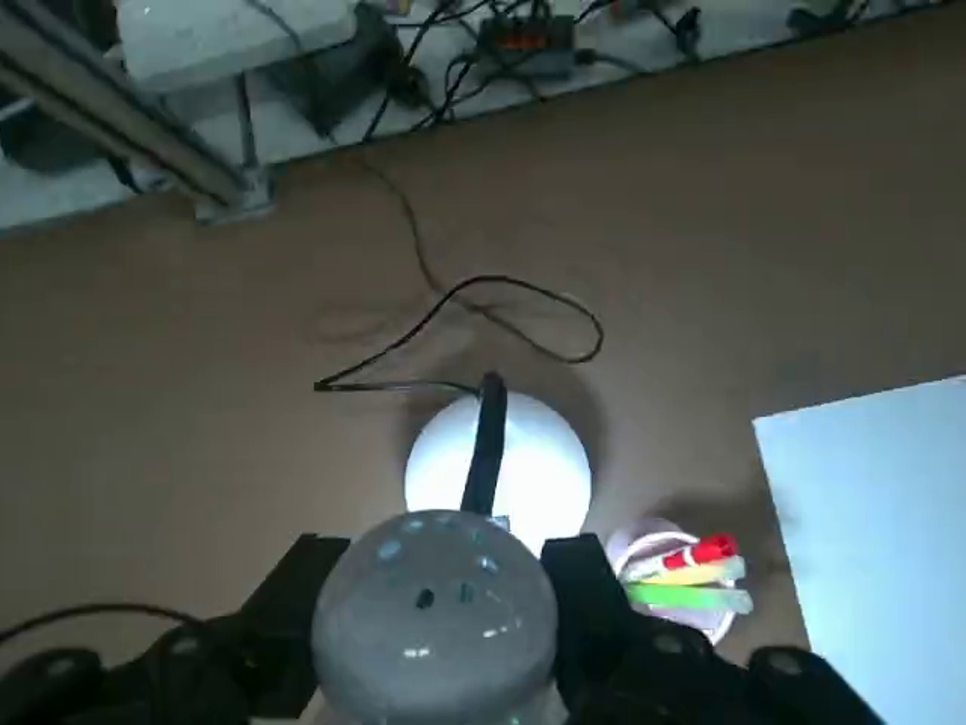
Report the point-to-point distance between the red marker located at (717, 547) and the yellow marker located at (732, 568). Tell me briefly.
2.2 cm

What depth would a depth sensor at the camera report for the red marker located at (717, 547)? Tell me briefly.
39.1 cm or so.

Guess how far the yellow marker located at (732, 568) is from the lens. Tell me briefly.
39.7 cm.

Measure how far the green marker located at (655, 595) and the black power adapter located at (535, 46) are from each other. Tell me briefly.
roughly 50.9 cm

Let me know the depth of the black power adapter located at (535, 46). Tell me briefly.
Roughly 56.0 cm.

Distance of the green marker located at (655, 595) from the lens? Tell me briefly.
46.1 cm.

